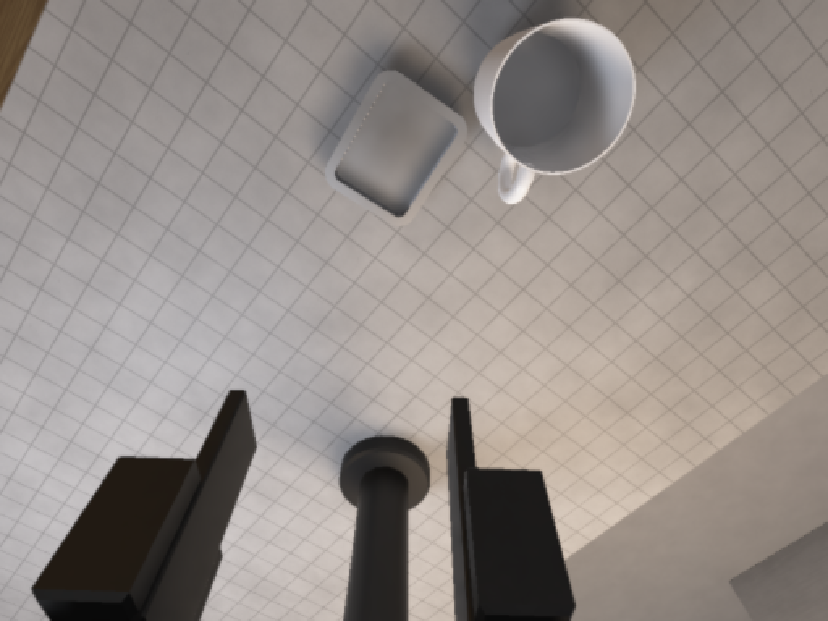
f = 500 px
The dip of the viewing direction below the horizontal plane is 63 deg.
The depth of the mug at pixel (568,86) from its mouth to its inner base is 87 mm.
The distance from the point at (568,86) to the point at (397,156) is 128 mm.
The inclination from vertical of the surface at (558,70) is 90 deg.
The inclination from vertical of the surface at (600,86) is 1 deg.
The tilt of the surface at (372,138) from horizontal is 0 deg.
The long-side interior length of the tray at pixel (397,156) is 77 mm.
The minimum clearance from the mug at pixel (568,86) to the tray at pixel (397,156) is 9 mm.
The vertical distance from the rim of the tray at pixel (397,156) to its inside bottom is 11 mm.
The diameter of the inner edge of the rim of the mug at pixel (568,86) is 75 mm.
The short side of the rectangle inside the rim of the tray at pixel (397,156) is 59 mm.
